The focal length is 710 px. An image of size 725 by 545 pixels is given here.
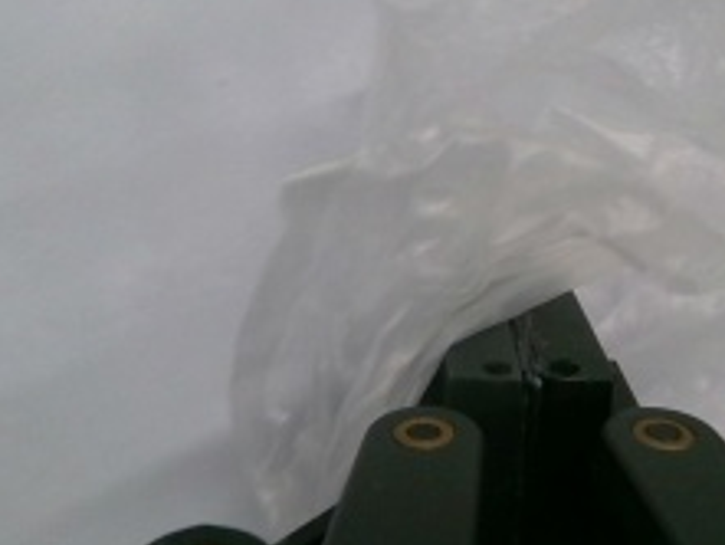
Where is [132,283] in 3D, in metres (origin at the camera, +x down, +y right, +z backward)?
(0.002, -0.038, -0.123)

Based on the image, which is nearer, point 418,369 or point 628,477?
point 628,477

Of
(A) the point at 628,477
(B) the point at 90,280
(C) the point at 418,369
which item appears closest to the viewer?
(A) the point at 628,477

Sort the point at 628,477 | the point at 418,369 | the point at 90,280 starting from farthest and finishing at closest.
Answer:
the point at 90,280 > the point at 418,369 > the point at 628,477

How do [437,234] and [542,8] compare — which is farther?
[542,8]

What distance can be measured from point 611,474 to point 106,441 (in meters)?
0.081

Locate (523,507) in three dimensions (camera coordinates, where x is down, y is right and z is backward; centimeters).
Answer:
(2.7, 1.8, -7.9)

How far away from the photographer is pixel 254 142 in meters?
0.133

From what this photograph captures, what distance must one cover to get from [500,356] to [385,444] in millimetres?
22

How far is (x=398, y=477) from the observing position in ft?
0.218

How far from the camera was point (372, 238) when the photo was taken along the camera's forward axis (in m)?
0.113

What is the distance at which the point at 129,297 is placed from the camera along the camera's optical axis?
0.123m

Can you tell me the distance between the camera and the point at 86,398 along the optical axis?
117 millimetres

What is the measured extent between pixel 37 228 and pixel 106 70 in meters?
0.030

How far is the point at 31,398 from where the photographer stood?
4.54 inches

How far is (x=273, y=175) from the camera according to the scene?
0.418ft

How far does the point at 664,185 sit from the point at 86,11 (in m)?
0.109

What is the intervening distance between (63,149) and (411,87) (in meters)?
0.060

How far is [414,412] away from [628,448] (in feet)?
0.076

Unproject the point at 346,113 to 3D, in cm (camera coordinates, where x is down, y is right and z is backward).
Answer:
(-2.7, -0.2, -12.4)

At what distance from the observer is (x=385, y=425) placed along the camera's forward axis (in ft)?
0.249

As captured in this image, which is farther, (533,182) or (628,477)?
(533,182)

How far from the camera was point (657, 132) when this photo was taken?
0.445 ft
